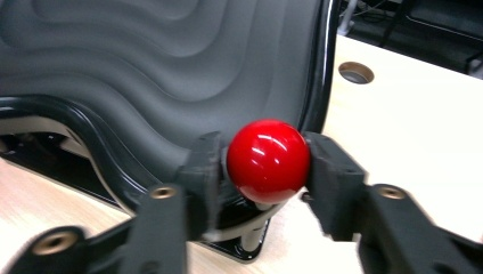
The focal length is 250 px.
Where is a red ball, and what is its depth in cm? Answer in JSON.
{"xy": [269, 153], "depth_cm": 9.0}
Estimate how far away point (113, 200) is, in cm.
22.3
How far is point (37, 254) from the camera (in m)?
0.055
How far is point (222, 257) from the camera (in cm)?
20.4
